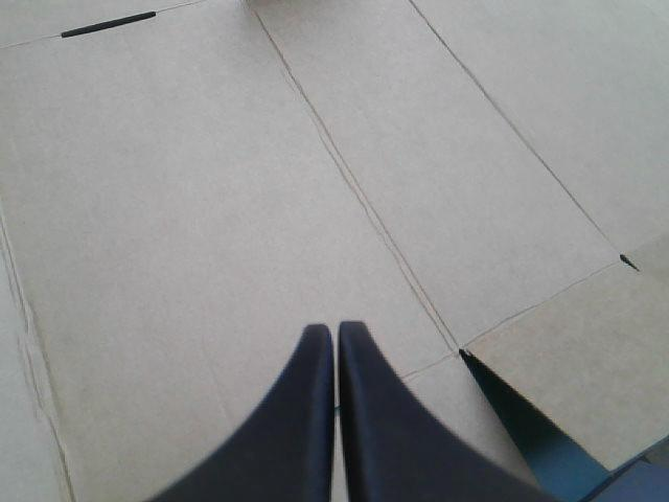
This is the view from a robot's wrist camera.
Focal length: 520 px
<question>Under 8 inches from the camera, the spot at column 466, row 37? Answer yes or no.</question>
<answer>No</answer>
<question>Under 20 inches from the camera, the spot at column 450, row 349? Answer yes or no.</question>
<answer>Yes</answer>
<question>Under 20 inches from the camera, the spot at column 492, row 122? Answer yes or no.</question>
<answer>Yes</answer>
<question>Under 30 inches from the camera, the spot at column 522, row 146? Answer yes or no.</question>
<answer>Yes</answer>
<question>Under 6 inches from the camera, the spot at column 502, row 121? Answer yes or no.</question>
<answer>No</answer>
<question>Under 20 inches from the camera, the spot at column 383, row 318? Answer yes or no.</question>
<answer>Yes</answer>
